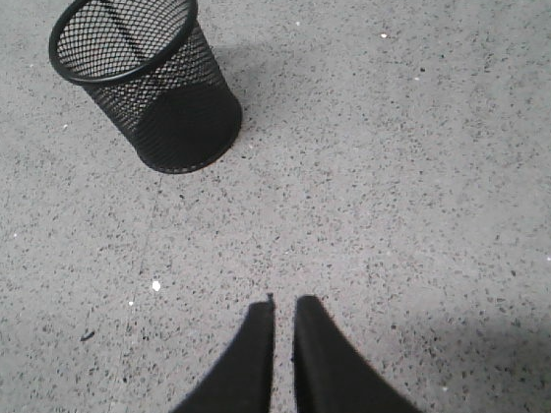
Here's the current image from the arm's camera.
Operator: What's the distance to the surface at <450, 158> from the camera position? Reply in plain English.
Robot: Its depth is about 283 millimeters.
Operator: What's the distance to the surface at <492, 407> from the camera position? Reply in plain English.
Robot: Its depth is about 216 millimeters.
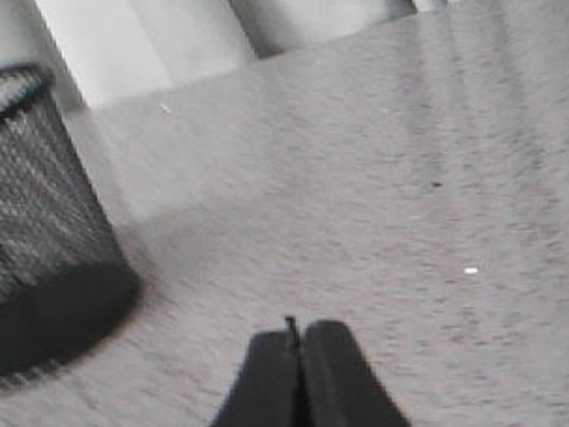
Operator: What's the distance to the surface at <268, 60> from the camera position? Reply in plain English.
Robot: Its depth is about 596 millimeters.
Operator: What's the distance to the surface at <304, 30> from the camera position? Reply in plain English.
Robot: Its depth is about 637 millimeters.
